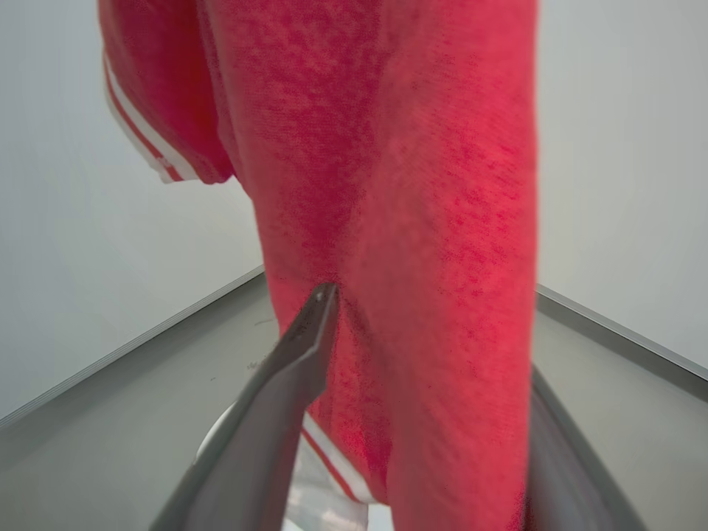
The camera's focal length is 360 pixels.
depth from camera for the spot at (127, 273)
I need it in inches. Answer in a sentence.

The spot at (127, 273) appears at a camera distance of 19.9 in.

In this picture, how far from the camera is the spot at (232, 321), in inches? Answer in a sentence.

From where the picture was taken, the spot at (232, 321) is about 27.3 in away.

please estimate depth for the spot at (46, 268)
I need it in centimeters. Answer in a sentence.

Measured from the camera, the spot at (46, 268) is 43.3 cm away.

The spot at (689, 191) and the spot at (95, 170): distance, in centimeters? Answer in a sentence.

The spot at (95, 170) lies at a distance from the spot at (689, 191) of about 71.2 cm.

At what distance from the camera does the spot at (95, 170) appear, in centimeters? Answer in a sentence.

The estimated depth of the spot at (95, 170) from the camera is 42.3 cm.

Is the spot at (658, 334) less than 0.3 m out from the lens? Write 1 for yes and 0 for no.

0

